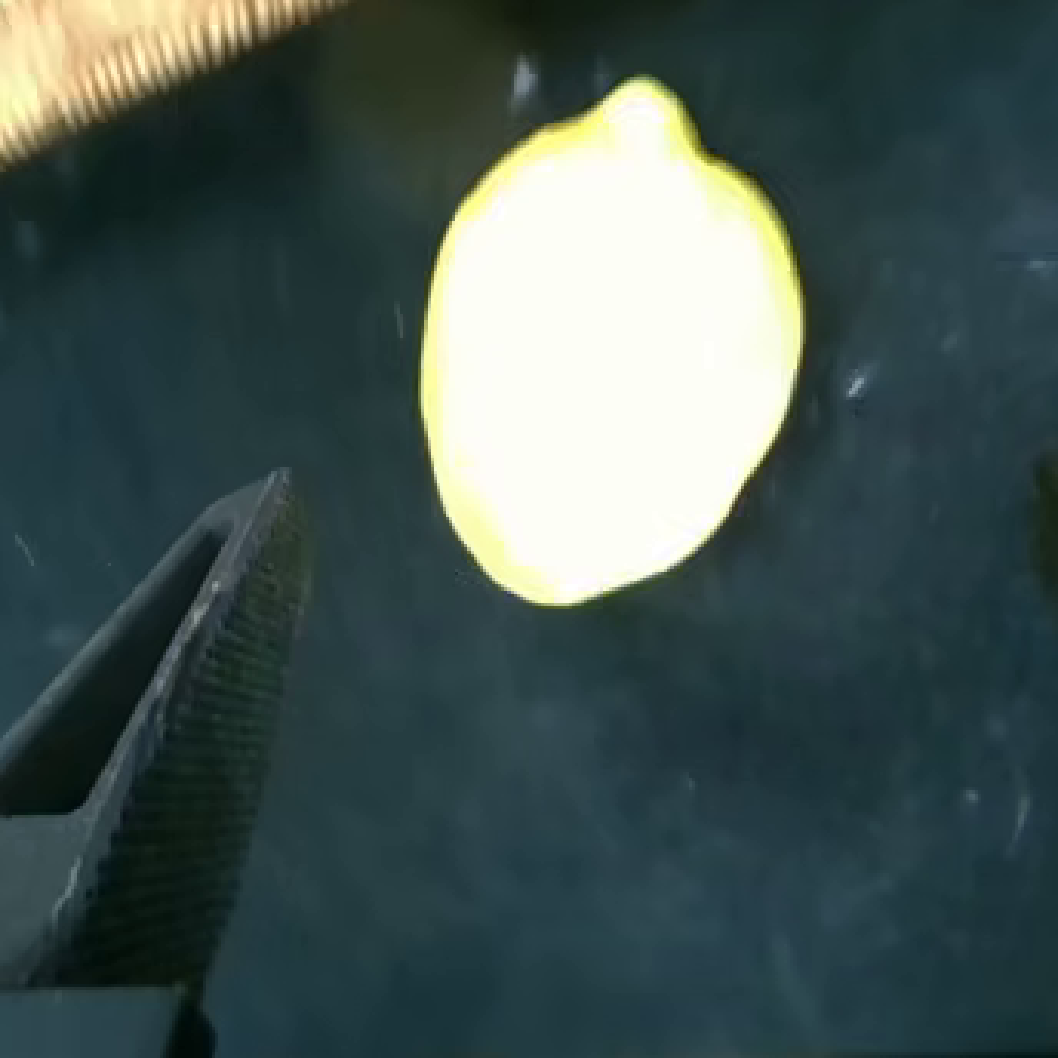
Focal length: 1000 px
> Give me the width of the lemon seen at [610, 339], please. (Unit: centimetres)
Approx. 7.3 cm
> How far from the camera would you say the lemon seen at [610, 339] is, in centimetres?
Approx. 15.3 cm
